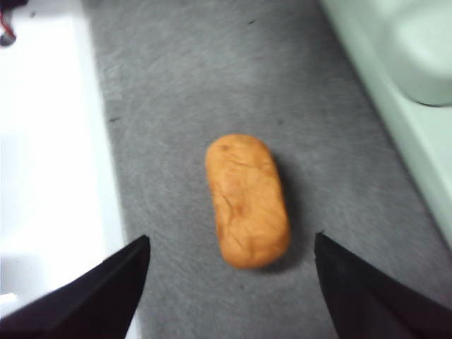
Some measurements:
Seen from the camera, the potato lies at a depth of 187 mm.
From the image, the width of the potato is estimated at 43 mm.
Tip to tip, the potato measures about 86 mm.
